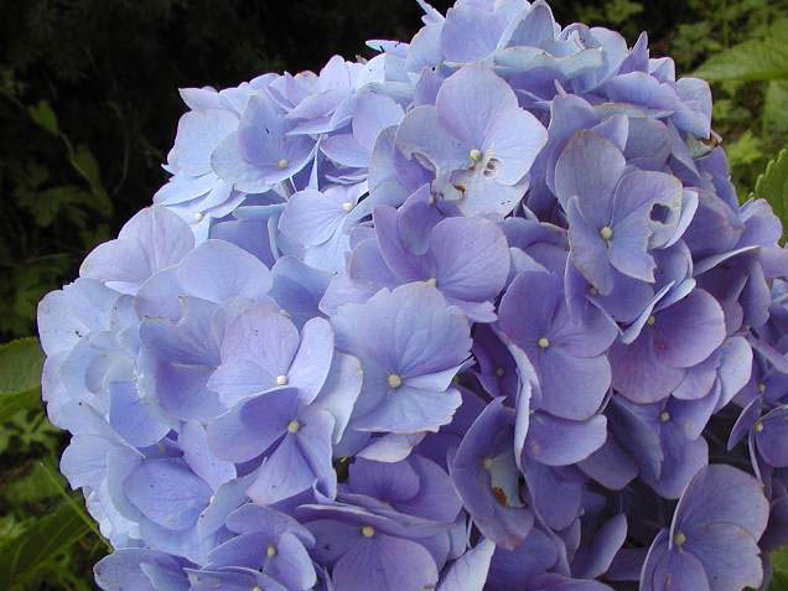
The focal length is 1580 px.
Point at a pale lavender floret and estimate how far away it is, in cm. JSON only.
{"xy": [475, 141], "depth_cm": 38.5}
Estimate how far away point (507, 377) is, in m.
0.371
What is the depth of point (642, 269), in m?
0.374
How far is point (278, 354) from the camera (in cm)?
36.1
